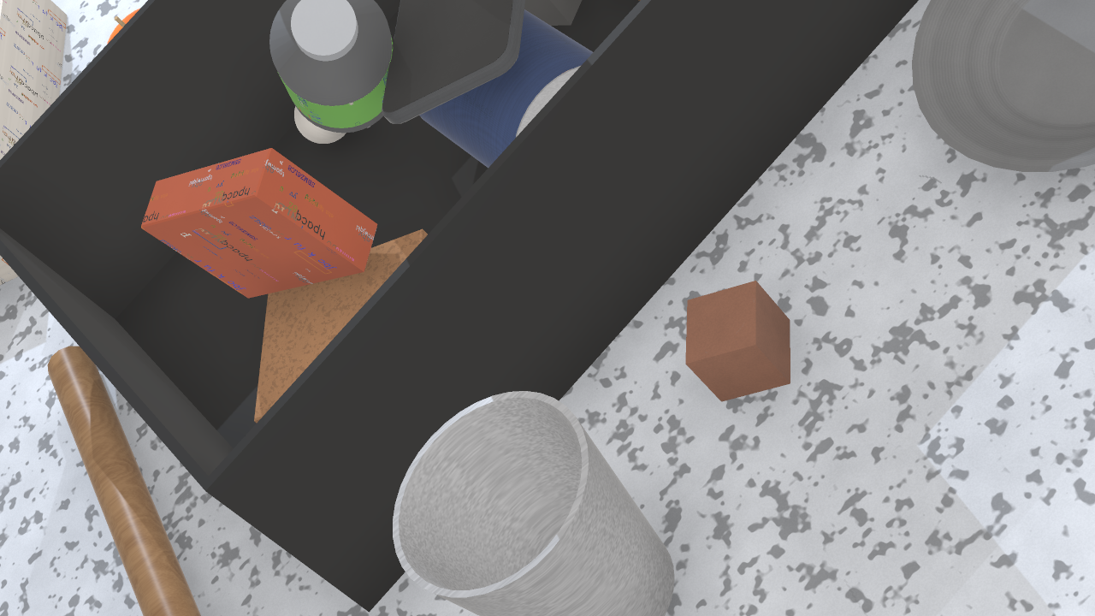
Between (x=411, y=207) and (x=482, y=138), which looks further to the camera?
(x=411, y=207)

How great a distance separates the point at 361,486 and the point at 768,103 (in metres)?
0.252

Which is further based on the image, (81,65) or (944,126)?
(81,65)

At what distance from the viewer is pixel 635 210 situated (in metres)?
0.988

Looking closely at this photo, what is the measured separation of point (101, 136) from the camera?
116.4 cm

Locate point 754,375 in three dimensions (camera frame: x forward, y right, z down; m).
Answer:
(0.943, 0.088, 0.029)

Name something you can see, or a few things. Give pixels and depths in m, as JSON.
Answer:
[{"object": "cup", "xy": [516, 507], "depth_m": 0.935}, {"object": "box", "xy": [260, 224], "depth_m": 1.045}]

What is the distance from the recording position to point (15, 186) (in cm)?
114.9

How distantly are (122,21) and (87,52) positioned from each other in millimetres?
131

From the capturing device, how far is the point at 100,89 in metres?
1.151

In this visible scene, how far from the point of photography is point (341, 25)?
3.330 feet

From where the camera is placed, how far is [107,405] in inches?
45.70

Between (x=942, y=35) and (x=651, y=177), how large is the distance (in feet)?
0.473

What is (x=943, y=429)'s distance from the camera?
89.3 cm

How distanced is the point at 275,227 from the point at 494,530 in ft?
0.667

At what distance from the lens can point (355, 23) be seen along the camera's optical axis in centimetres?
101.5

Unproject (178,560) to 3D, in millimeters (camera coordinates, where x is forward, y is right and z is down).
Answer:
(1092, -182, 125)

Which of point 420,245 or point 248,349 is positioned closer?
point 420,245
